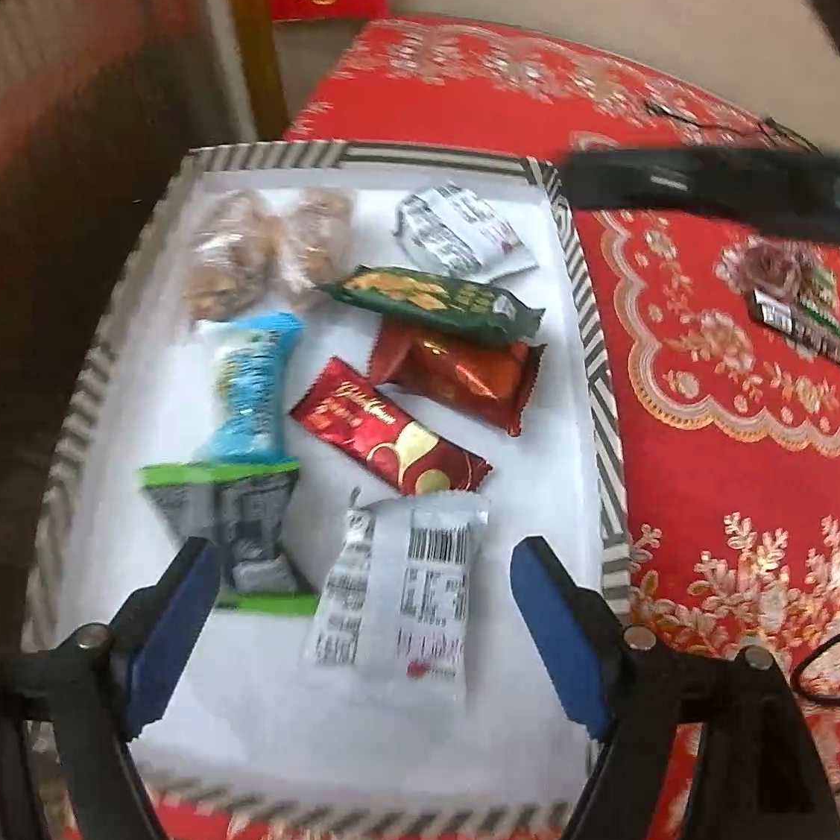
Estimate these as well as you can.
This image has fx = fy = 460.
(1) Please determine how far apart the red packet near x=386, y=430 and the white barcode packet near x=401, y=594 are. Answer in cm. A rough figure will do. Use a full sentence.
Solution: Between the red packet near x=386, y=430 and the white barcode packet near x=401, y=594, the distance is 7 cm.
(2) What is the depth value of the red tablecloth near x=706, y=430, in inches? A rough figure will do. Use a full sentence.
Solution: In camera coordinates, the red tablecloth near x=706, y=430 has a depth of 8 in.
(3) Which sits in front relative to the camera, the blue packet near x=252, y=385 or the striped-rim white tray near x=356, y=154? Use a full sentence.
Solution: The blue packet near x=252, y=385 and the striped-rim white tray near x=356, y=154 differ in depth, and the closer of them is the blue packet.
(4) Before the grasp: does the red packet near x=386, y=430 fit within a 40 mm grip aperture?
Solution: Yes.
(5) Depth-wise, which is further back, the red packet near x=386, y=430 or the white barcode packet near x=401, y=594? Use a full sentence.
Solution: Ranking the red packet near x=386, y=430 and the white barcode packet near x=401, y=594 by depth, the farther comes out as the red packet.
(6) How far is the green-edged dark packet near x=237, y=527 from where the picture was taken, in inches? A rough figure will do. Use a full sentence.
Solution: The green-edged dark packet near x=237, y=527 is at a depth of 6 in.
